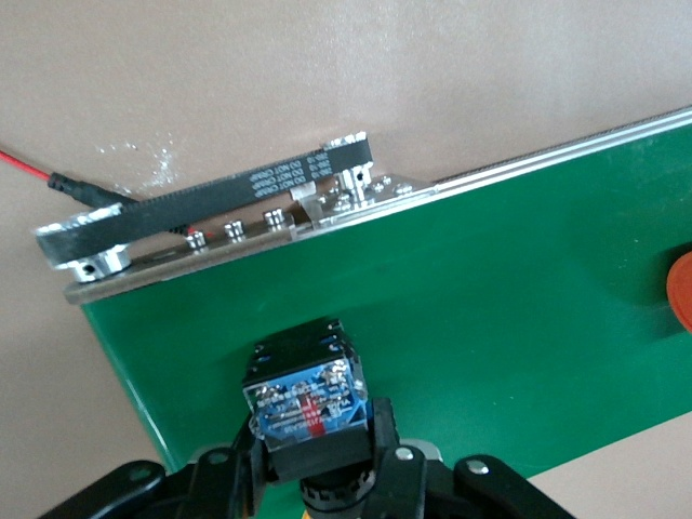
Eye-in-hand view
Do you think the relay at pixel (x=308, y=404) or the spot at pixel (x=596, y=343) is closer to the camera?
[A] the spot at pixel (x=596, y=343) [B] the relay at pixel (x=308, y=404)
B
Order the spot at pixel (x=221, y=244) and the spot at pixel (x=226, y=52) by distance to the camera: which is closest?
[A] the spot at pixel (x=221, y=244) [B] the spot at pixel (x=226, y=52)
A
How much further from the camera does the spot at pixel (x=48, y=74) appear to be than the spot at pixel (x=189, y=337)?
[A] 4.1 cm [B] 2.4 cm
B
